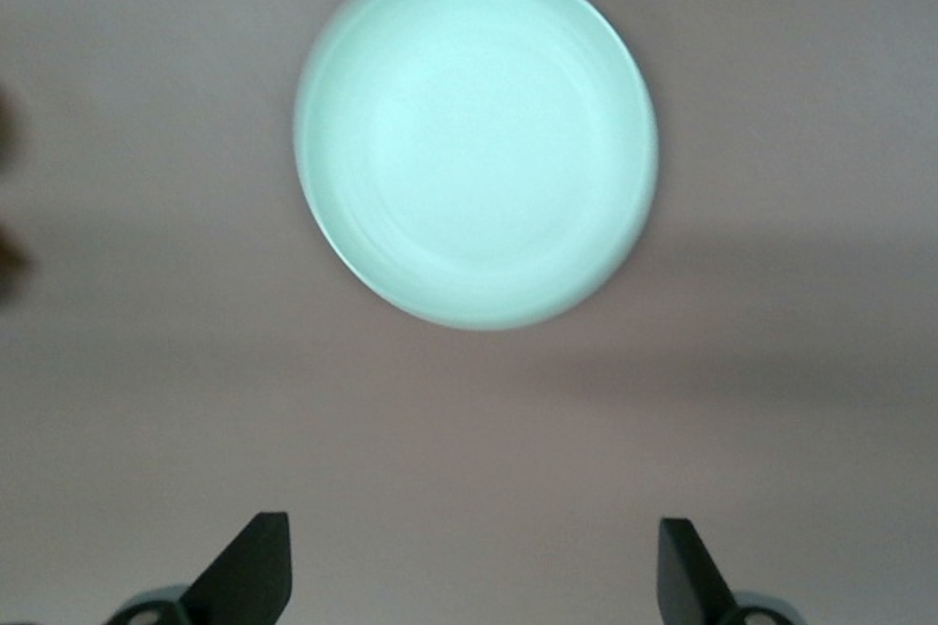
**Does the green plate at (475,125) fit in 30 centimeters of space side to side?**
Yep

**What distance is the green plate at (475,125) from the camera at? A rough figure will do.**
Judging by eye, the green plate at (475,125) is 41 centimeters from the camera.

